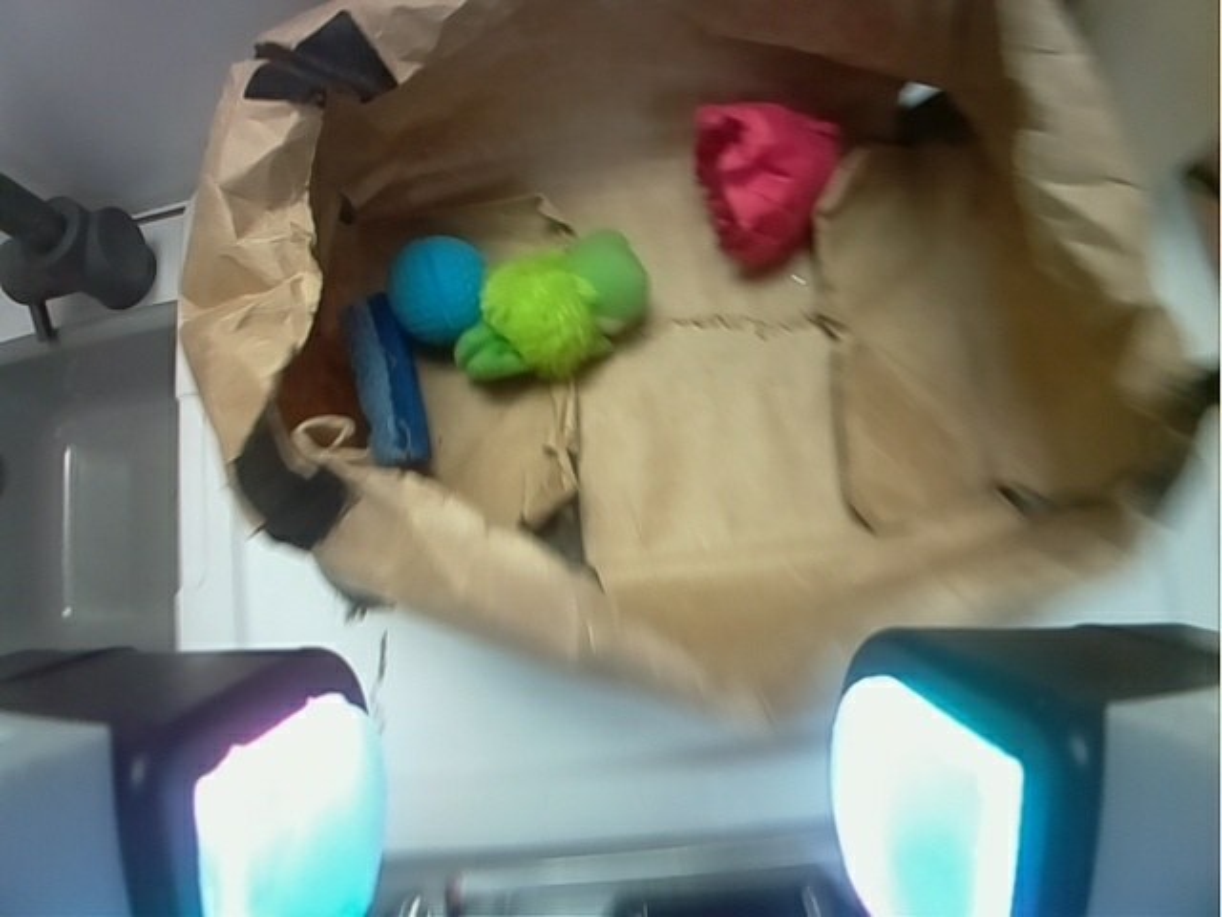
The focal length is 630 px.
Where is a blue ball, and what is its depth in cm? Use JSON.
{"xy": [436, 287], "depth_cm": 22.6}
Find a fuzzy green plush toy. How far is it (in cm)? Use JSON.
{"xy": [556, 308], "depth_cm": 22.2}
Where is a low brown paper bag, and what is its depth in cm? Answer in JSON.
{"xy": [499, 575], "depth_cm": 12.1}
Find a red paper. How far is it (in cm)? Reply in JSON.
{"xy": [764, 176], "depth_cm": 21.6}
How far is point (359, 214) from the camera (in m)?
0.261
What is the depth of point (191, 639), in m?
0.252
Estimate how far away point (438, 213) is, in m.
0.263
